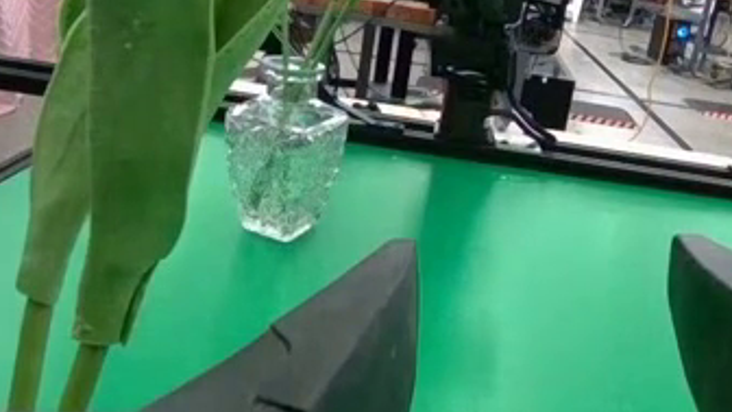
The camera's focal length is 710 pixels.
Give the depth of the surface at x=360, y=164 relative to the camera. Close to 75.0 centimetres.
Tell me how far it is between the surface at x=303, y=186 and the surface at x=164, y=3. Around 44.7 centimetres, point to point.
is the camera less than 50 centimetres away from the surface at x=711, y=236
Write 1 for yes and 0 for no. 0
